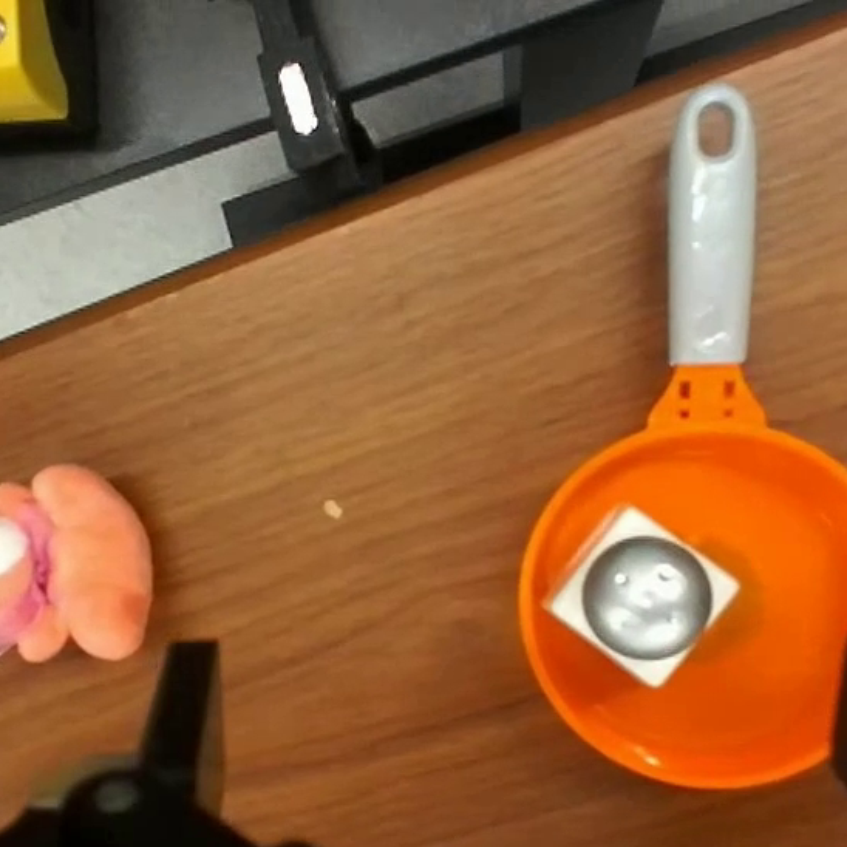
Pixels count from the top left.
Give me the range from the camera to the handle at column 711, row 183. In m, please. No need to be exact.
0.26 meters
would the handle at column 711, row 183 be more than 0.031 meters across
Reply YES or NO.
NO
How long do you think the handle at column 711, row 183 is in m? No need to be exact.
0.06 meters
